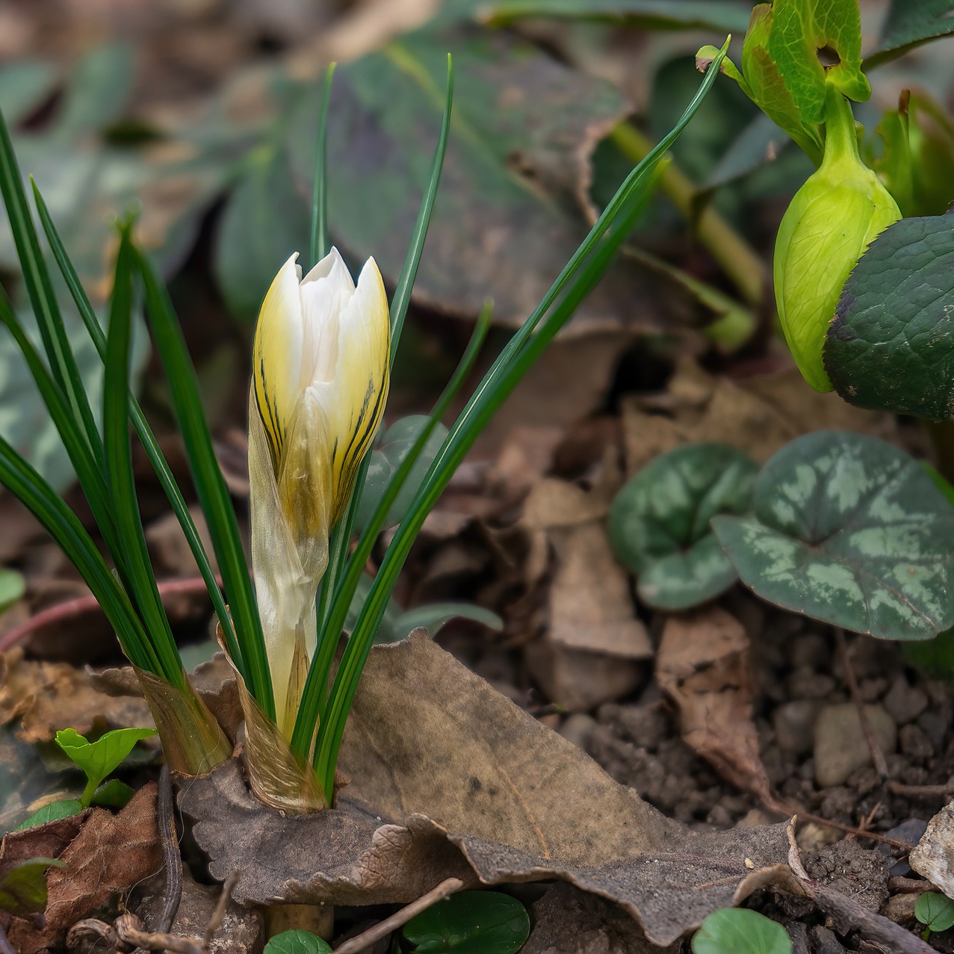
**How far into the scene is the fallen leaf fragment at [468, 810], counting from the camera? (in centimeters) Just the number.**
19

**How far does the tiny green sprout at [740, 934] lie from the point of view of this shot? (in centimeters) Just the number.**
17

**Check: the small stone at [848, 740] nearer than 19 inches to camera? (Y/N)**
Y

